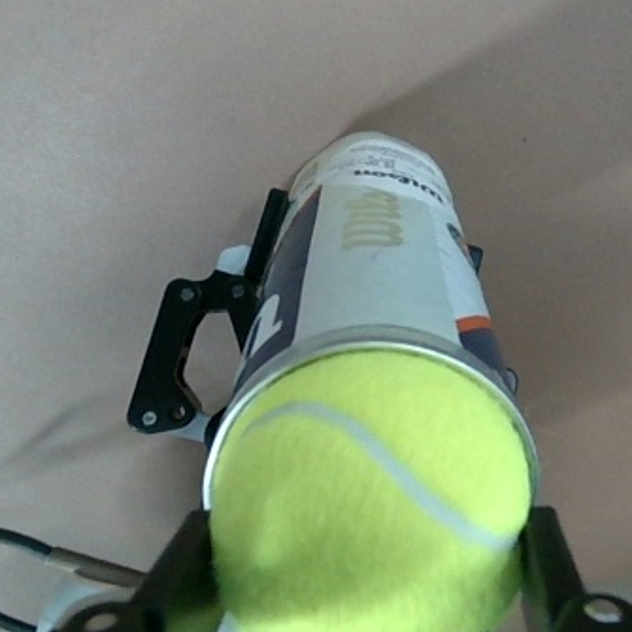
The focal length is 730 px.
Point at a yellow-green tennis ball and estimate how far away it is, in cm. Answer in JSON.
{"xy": [370, 498], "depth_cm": 12.8}
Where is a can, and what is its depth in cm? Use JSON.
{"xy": [370, 263], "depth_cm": 18.4}
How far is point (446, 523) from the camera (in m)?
0.128
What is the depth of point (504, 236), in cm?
36.8
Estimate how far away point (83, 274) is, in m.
0.372
